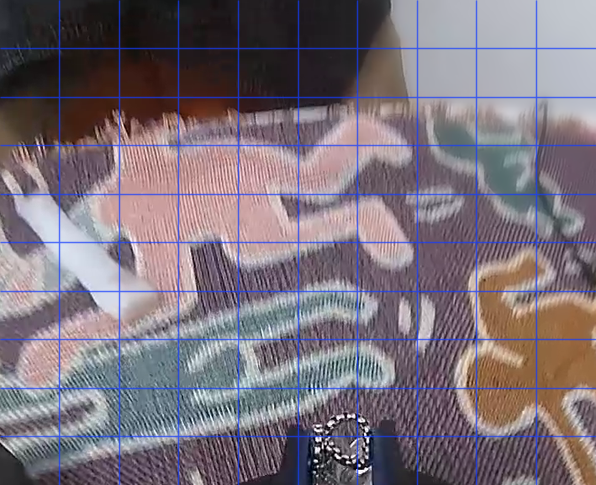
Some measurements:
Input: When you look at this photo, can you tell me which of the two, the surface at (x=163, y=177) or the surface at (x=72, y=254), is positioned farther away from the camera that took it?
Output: the surface at (x=163, y=177)
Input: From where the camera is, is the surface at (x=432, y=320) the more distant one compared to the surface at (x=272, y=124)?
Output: no
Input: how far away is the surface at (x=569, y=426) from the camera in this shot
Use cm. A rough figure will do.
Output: 23 cm
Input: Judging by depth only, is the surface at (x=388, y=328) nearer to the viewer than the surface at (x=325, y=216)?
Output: yes
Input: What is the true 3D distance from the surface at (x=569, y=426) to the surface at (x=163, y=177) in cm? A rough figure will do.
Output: 28 cm
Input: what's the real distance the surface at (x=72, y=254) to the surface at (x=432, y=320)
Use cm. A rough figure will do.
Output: 21 cm
